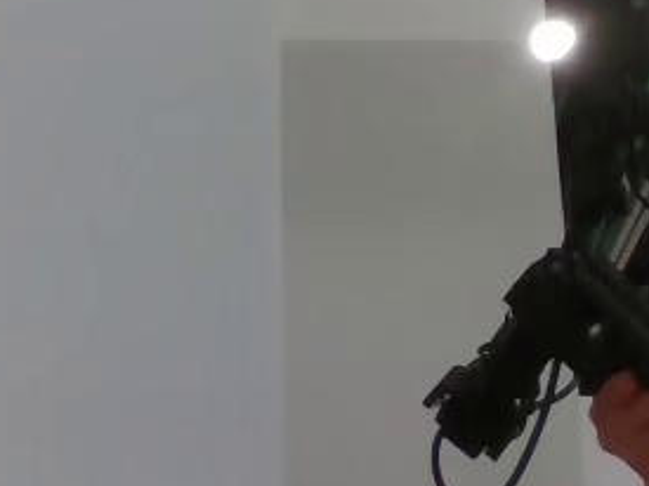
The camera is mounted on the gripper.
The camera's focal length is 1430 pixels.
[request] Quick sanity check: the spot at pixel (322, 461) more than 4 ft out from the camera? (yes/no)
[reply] Yes.
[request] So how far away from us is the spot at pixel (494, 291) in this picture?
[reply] Depth: 6.2 ft.
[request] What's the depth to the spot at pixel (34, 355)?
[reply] The camera is 2.8 ft from the spot at pixel (34, 355).
